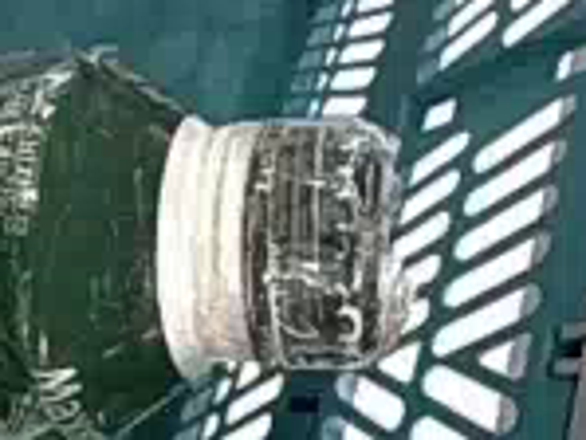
Operator: Which lies at a shorter distance from the camera: the point at <175, 88> or the point at <151, 198>?
Robot: point at <151, 198>
Operator: How much distance separates the camera from the point at <410, 394>? Give it in inches. Roughly is fine.
Robot: 9
Operator: Judging from the image, how far is the point at <151, 198> from the point at <564, 241>? Give it in inches. Roughly is fine.
Robot: 4
Operator: For the log: distance between the point at <410, 394> and the point at <175, 88>? Give it in inches. Roughly is fine.
Robot: 8
Operator: Is the point at <580, 284> farther from the camera than the point at <576, 49>, or is it the other way around?
Robot: point at <576, 49>
Operator: Which is nearer in depth, the point at <308, 170> or the point at <564, 241>?
Robot: point at <308, 170>
